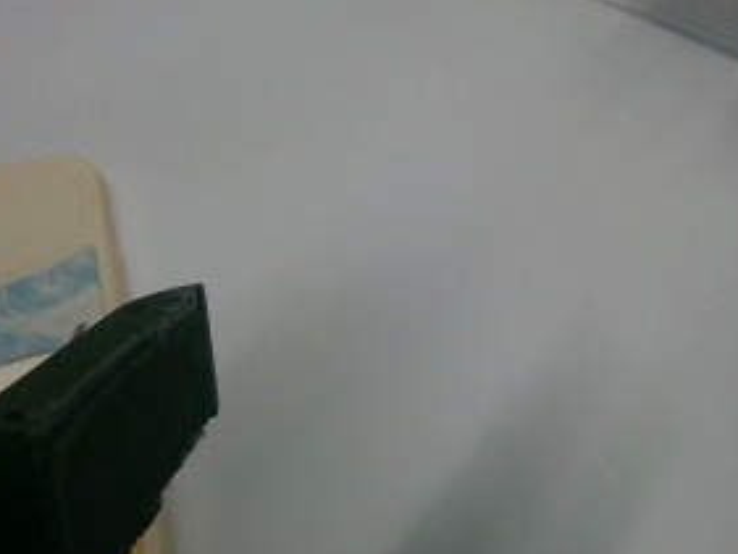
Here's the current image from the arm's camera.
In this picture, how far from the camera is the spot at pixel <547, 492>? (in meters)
About 0.165 m from the camera.
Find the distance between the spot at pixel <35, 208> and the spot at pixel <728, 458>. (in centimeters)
About 25.4 cm, straight-line.
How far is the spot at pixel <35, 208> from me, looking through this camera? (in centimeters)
Its depth is about 22.3 cm.
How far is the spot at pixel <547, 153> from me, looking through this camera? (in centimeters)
The spot at pixel <547, 153> sits about 24.9 cm away.
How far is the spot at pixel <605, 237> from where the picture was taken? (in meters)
Somewhere near 0.220 m.
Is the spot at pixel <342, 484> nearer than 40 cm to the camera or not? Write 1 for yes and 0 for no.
1
